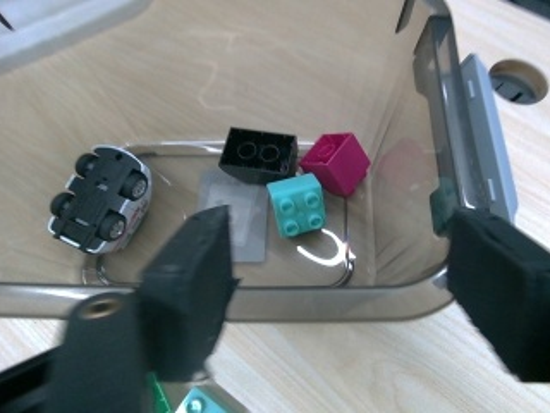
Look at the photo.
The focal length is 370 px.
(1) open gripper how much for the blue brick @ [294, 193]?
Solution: I'd put it at 0.030 m.
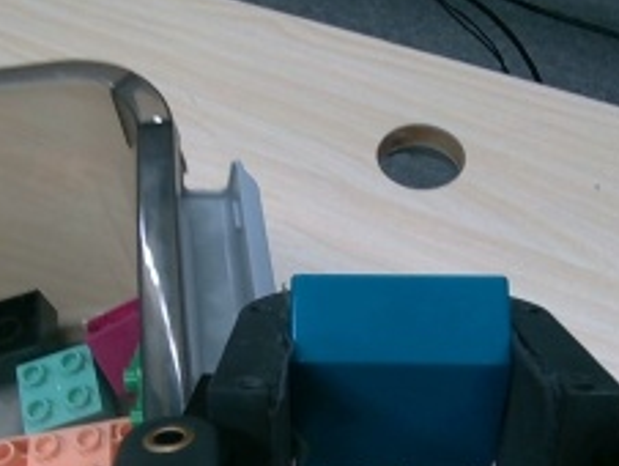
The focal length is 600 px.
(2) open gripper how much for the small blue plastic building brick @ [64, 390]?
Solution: I'd put it at 0.034 m.
